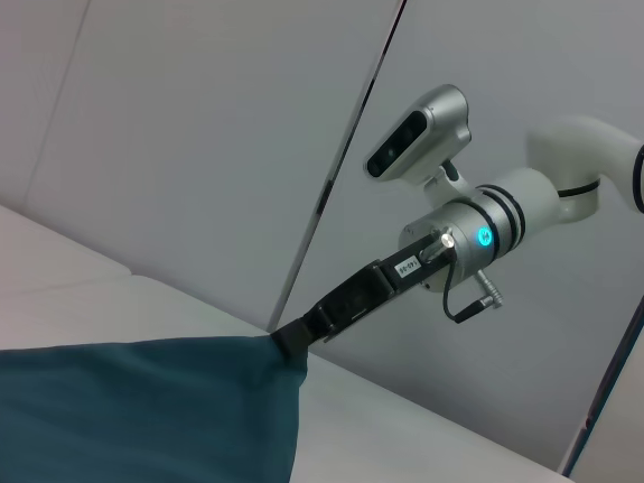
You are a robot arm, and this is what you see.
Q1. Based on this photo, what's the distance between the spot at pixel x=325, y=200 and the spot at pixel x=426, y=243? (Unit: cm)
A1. 32.3 centimeters.

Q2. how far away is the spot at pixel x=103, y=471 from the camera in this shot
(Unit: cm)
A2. 39.9 centimeters.

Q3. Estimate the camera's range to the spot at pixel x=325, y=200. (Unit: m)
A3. 0.842 meters.

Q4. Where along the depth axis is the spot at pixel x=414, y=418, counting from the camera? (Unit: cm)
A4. 74.3 centimeters.

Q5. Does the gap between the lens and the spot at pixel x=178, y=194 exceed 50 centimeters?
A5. Yes.

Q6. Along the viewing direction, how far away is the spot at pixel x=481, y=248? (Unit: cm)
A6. 54.8 centimeters.

